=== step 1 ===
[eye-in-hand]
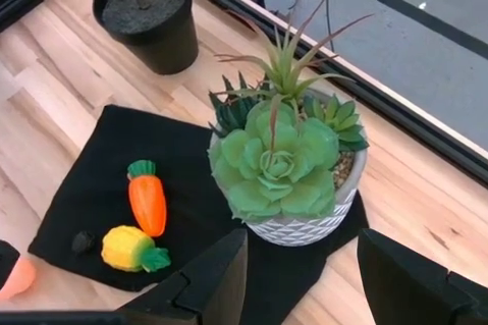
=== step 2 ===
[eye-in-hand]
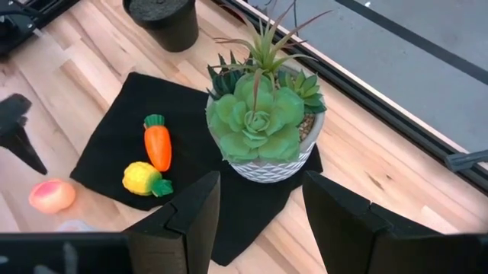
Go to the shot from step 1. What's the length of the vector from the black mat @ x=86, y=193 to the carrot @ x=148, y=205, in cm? about 10 cm
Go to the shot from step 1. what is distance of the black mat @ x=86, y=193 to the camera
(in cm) about 42 cm
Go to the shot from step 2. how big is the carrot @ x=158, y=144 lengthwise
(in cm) about 9 cm
